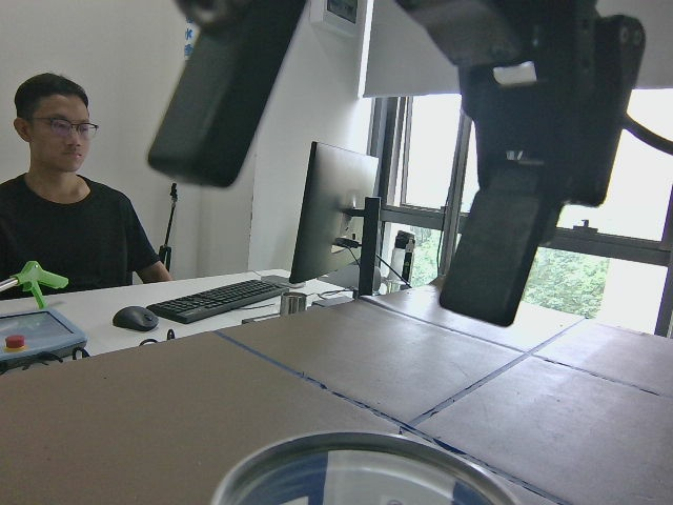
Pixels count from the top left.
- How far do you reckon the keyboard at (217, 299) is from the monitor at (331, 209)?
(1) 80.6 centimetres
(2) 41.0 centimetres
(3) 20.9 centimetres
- 2
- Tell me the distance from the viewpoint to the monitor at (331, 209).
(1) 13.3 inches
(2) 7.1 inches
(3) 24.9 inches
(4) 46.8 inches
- 4
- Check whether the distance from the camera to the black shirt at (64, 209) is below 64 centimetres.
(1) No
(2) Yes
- 1
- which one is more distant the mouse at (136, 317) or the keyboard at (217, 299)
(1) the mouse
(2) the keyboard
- 2
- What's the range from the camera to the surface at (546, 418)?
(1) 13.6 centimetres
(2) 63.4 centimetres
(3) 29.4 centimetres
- 2
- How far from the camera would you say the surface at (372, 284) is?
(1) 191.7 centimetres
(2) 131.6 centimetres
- 2
